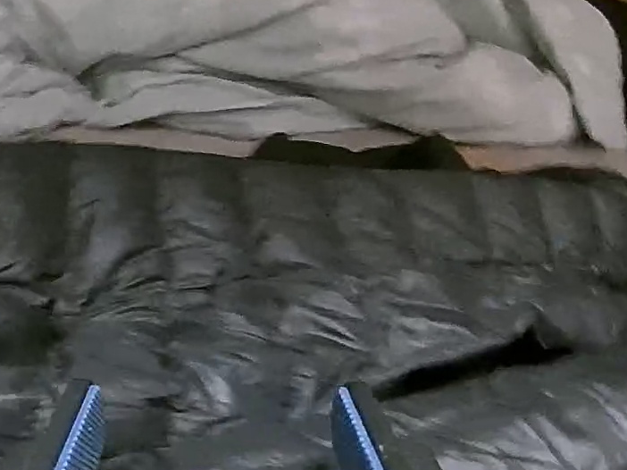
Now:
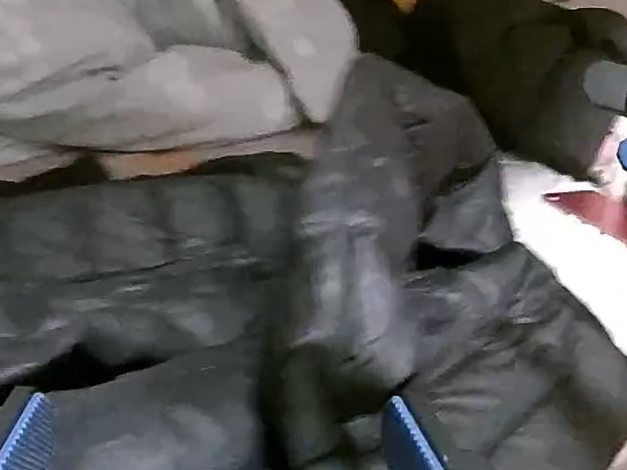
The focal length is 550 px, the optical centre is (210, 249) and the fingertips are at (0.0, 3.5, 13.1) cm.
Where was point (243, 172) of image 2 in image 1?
[590, 185]
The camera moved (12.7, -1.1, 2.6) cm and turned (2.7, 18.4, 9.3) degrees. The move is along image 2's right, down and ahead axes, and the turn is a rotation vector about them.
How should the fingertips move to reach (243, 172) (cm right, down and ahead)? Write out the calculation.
Same point in image 1: (590, 185)
Lens distortion: too large to triangulate
Depth by eye ≈ 35.6 cm
Right of the camera = (x − centre x) × depth / focal length = (243 − 210) × 35.6 / 550 = 2.1 cm
Down from the camera = (y − centre y) × depth / focal length = (172 − 249) × 35.6 / 550 = -5.0 cm
Offset = (right, down, depth) − fingertips = (2.1, -5.0, 35.6) − (0.0, 3.5, 13.1) = (2.1, -8.5, 22.5) cm
Would the fingertips close on that exact spot? no
